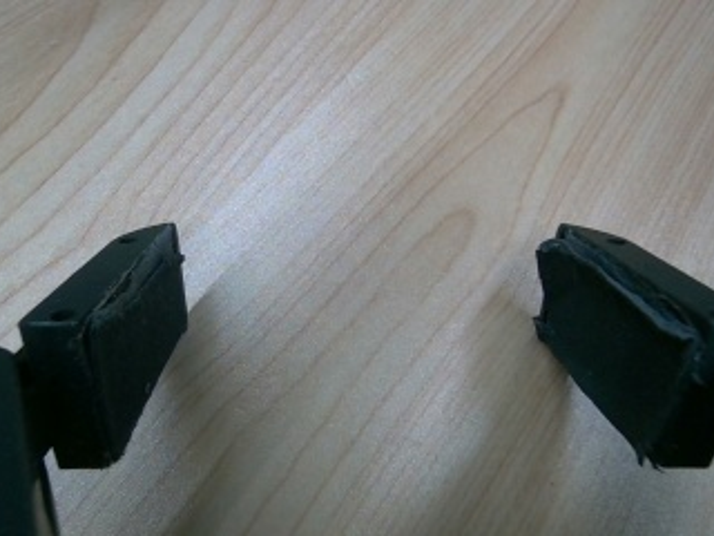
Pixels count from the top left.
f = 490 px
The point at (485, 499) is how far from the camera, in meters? Close to 0.091 meters.
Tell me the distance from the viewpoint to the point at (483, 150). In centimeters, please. Its depth is about 12.3 centimeters.
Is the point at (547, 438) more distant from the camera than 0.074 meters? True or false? true
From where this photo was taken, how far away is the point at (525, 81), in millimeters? I'd estimate 134 millimeters.
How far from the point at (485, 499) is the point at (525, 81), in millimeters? It's about 105 millimeters.
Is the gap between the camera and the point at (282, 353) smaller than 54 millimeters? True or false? false
